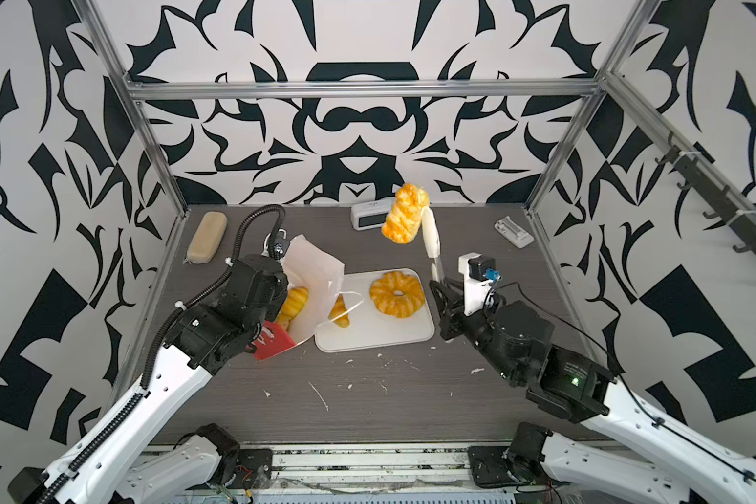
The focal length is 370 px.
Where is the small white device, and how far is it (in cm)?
(507, 227), 116.2 cm
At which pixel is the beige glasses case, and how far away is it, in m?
(210, 229), 1.118 m
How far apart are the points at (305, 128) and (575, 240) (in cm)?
80.8
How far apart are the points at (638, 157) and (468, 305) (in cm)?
62.6
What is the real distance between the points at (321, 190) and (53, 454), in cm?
95.6
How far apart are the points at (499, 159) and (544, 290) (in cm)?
41.4
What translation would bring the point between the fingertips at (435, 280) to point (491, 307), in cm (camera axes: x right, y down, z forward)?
7.4, 3.7, -6.5
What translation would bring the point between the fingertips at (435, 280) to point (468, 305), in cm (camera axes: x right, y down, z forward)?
2.4, 2.8, -10.4
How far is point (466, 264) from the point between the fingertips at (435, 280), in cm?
12.1
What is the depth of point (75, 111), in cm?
79.0
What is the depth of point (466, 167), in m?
1.157
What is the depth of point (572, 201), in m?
1.079
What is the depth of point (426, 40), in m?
0.874
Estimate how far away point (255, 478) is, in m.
0.732
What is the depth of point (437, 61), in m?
0.918
